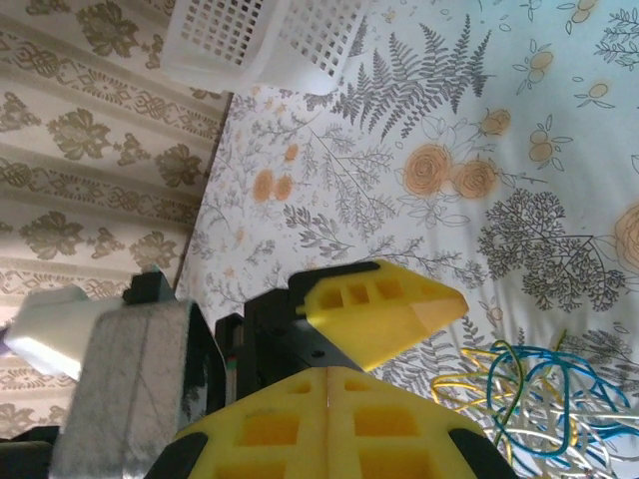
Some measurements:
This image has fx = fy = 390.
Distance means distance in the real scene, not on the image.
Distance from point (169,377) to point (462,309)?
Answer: 11.2 cm
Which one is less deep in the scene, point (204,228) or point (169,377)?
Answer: Point (169,377)
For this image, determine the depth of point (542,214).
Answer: 22.9 cm
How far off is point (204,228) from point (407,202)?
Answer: 33.3 cm
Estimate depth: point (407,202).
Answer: 30.0 cm
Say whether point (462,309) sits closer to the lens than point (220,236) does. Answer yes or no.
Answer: Yes
